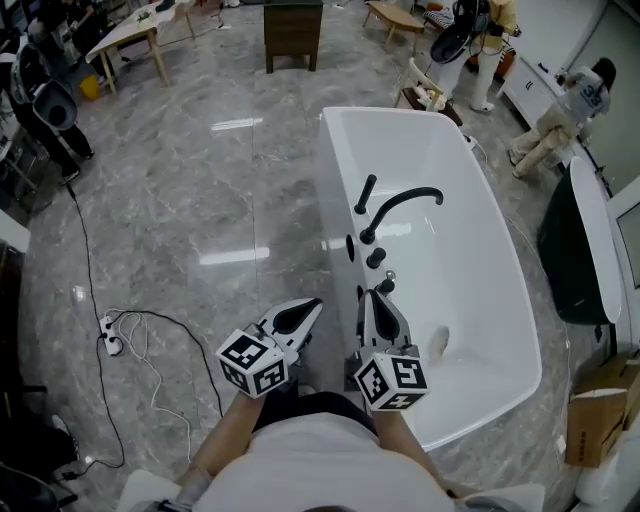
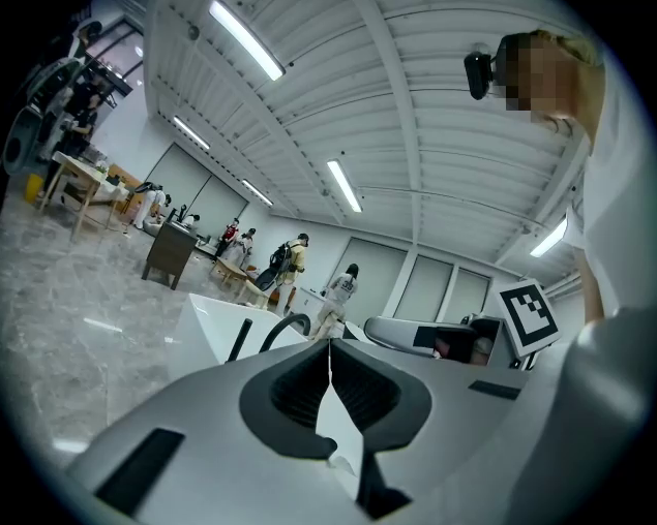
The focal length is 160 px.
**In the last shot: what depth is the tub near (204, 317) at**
In camera coordinates, the tub near (204, 317) has a depth of 0.63m.

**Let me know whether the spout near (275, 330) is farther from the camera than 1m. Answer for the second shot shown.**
no

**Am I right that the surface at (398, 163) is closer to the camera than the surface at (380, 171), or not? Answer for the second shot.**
yes

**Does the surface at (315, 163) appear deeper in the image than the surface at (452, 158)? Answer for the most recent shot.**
yes

